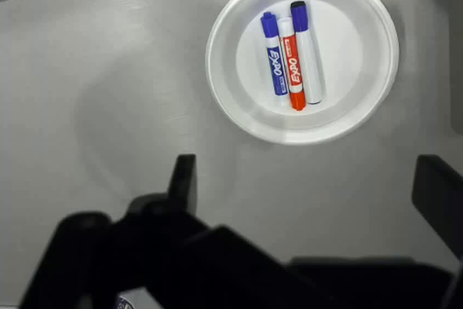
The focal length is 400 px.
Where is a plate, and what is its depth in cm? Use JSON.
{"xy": [352, 61], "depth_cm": 49.2}
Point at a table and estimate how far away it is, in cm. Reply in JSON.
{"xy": [9, 109], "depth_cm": 57.2}
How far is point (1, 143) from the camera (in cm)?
60.4
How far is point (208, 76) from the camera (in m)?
0.501
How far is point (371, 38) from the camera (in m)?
0.466
